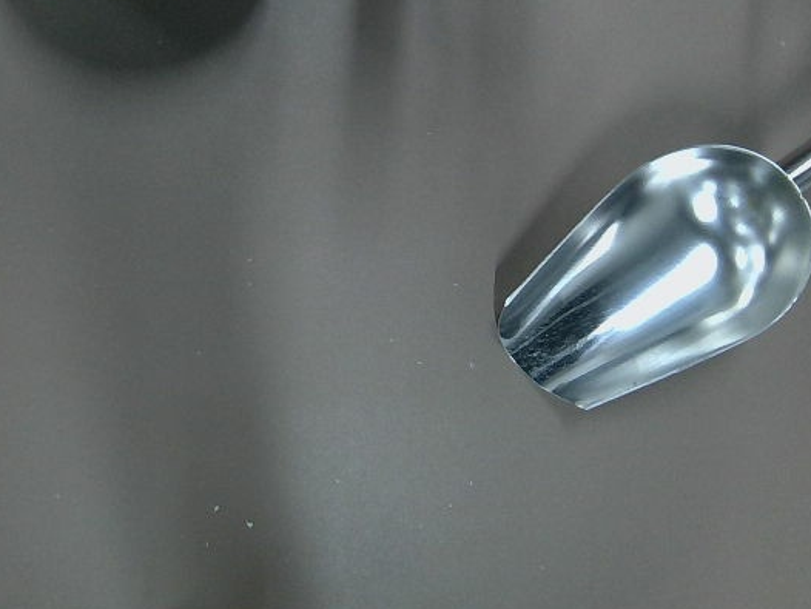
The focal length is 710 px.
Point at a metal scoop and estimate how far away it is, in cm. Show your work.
Location: (662, 281)
Endpoints: (643, 164), (726, 351)
Apparent size = sqrt((726 - 643)^2 + (351 - 164)^2) = 205 px
Real size ≈ 10.1 cm
Depth = focal length * real size / apparent size = 710 * 10.1 / 205 = 35.0 cm
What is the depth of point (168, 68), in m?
0.354
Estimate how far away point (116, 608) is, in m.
0.380
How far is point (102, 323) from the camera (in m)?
0.365
